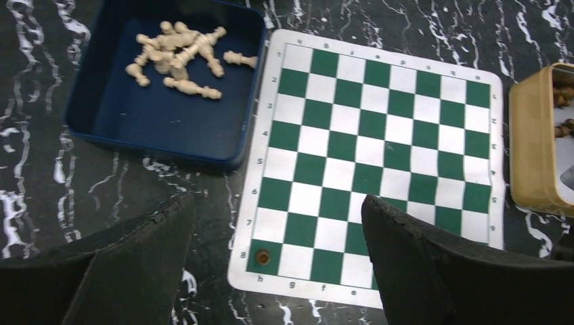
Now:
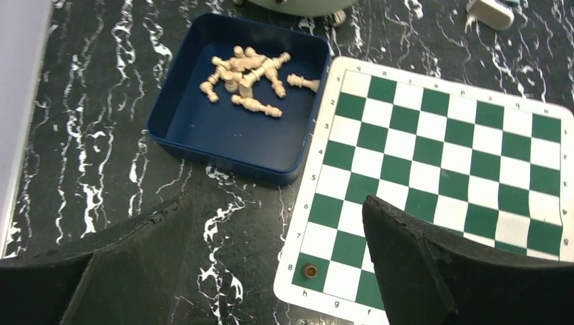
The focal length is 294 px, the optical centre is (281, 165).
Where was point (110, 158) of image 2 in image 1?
[29, 158]
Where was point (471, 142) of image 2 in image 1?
[412, 113]
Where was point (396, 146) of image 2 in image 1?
[342, 122]
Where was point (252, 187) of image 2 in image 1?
[195, 176]
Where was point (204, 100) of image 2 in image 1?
[132, 85]
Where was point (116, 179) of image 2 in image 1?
[39, 182]
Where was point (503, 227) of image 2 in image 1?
[442, 193]
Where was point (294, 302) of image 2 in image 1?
[249, 288]
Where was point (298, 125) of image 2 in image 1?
[239, 106]
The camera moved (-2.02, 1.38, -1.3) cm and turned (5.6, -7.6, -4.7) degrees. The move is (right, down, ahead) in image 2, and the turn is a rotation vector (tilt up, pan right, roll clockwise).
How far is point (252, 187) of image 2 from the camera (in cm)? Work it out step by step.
Same point in image 1: (195, 176)
Lens distortion: small
Corrected for the turn = (195, 176) rotated by (-5.6, 7.6, 4.7) degrees = (234, 199)
Disparity in x = 234 − 252 = -18 px
Pixels from centre = 234 − 281 = -47 px
Depth = (focal length × move right − pixels from centre × move ahead) ÷ disparity = (294 × (-2.02) − (-47) × (-1.3)) ÷ (-18) = (-593.88 − 61.1) ÷ (-18) = -654.98 ÷ (-18) = 36.4 cm
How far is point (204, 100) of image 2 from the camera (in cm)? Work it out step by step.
Same point in image 1: (132, 85)
Lens distortion: small
Corrected for the turn = (132, 85) rotated by (-5.6, 7.6, 4.7) degrees = (186, 109)
Disparity in x = 186 − 204 = -18 px
Pixels from centre = 186 − 281 = -95 px
Depth = (focal length × move right − pixels from centre × move ahead) ÷ disparity = (294 × (-2.02) − (-95) × (-1.3)) ÷ (-18) = (-593.88 − 123.5) ÷ (-18) = -717.38 ÷ (-18) = 39.9 cm
